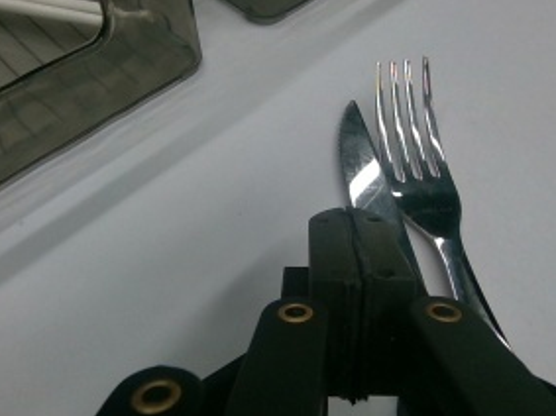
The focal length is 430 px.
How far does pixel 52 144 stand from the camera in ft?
0.493

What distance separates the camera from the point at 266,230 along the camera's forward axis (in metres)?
0.141

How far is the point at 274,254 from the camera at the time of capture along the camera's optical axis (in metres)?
0.136

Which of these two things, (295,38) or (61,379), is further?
(295,38)

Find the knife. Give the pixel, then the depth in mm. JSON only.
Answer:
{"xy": [366, 177], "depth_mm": 148}

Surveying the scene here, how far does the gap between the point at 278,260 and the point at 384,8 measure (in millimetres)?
136

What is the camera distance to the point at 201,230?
0.141 meters

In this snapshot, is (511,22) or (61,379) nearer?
(61,379)

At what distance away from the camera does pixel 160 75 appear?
0.165 meters

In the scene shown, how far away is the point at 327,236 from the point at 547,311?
85mm

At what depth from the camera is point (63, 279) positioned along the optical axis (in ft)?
0.436

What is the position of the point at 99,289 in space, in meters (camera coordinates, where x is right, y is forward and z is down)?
(-0.053, 0.131, 0.025)

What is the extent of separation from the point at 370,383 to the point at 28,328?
0.331 ft

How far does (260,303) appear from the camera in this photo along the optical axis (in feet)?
0.420

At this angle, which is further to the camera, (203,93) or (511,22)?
(511,22)

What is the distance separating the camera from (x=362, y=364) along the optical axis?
0.076 meters

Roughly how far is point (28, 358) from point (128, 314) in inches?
1.11

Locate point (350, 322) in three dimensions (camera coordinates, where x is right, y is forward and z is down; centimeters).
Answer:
(1.3, 7.5, 2.1)
